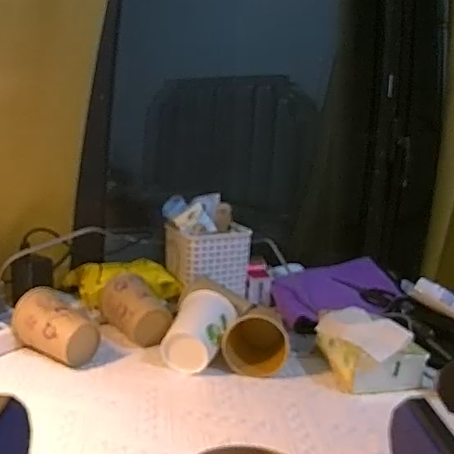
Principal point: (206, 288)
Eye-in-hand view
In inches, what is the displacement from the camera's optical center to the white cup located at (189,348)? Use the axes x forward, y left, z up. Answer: (20.6, 0.7, -3.2)
